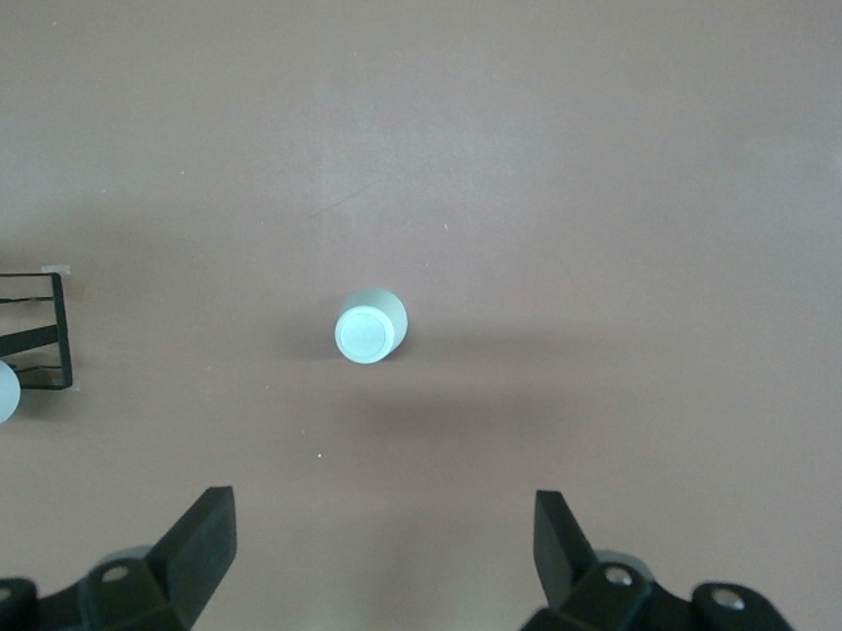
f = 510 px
(1) What's the distance to the light blue cup at [372, 322] from the camera position, in centimetres? Format: JSON
Solution: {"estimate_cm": 48.0}
(2) If I want the fingers aimed exactly at the light blue cup at [372, 322], how do I shift them without going forward, in centimetres? Format: JSON Positive means right and down.
Solution: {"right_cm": -3.4, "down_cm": -1.8}
